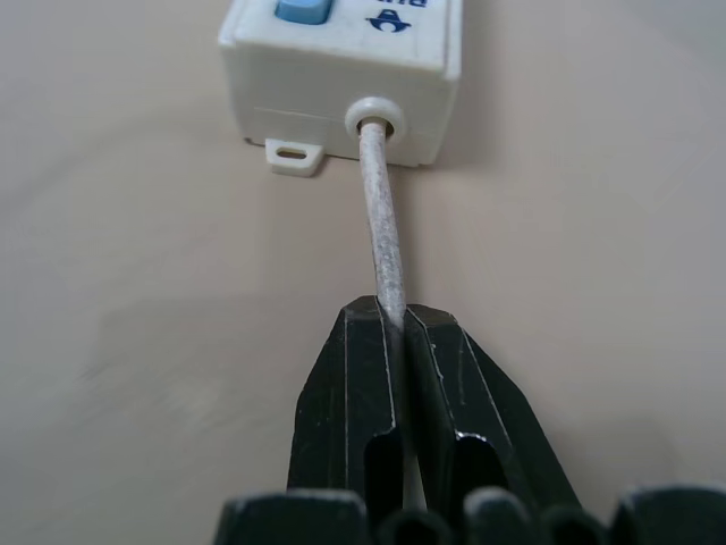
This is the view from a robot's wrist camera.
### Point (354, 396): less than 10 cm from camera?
Yes.

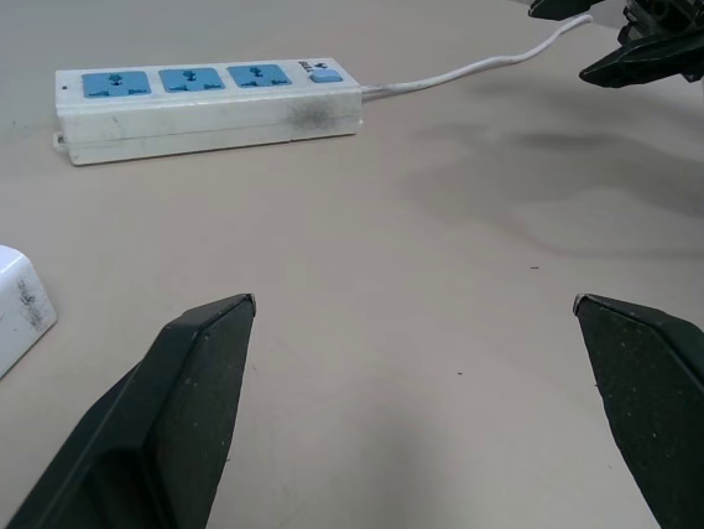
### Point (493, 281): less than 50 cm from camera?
Yes.

